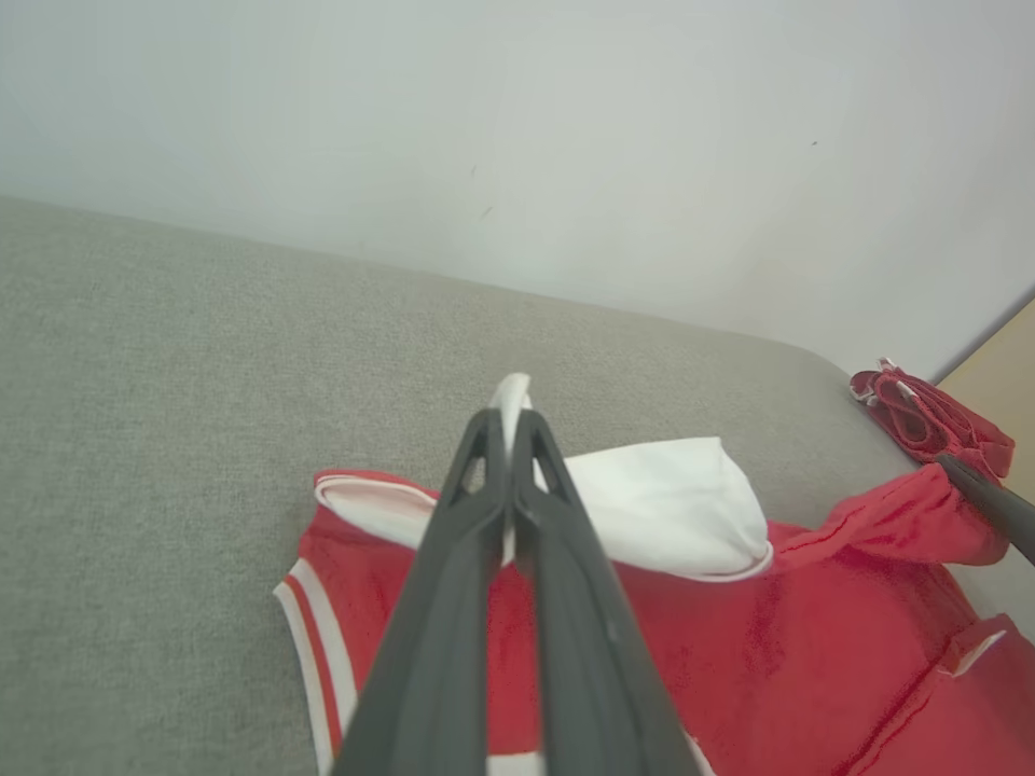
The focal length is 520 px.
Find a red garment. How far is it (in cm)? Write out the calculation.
Pixel: (924, 418)
Opposite edges: (910, 454), (949, 396)
Apparent size = √((949 - 910)² + (454 - 396)²) = 70 px
True size ≈ 7.0 cm
Distance = focal length · true size / apparent size = 520 · 7.0 / 70 = 52.0 cm
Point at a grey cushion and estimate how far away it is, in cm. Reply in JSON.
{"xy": [91, 380], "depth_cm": 20.8}
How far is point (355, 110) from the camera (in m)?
0.470
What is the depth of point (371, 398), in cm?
26.2
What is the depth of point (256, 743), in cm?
14.6
